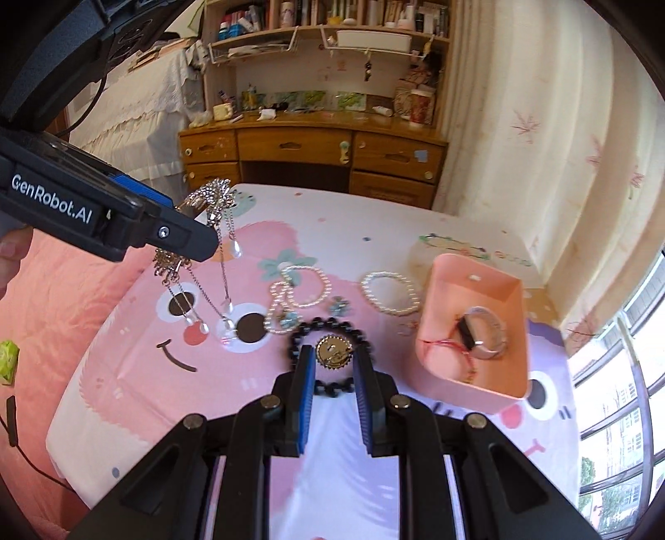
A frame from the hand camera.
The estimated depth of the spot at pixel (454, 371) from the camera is 238 millimetres.
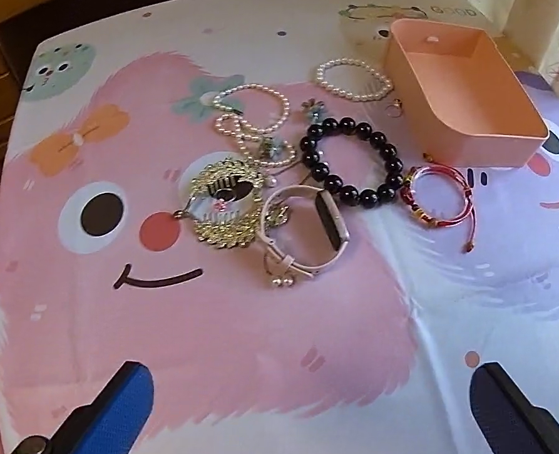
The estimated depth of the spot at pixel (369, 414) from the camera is 225 millimetres.
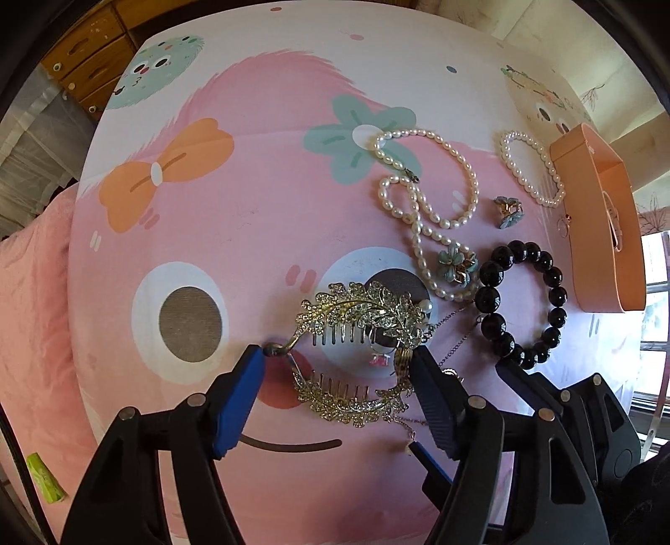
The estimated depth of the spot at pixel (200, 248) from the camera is 127 millimetres.
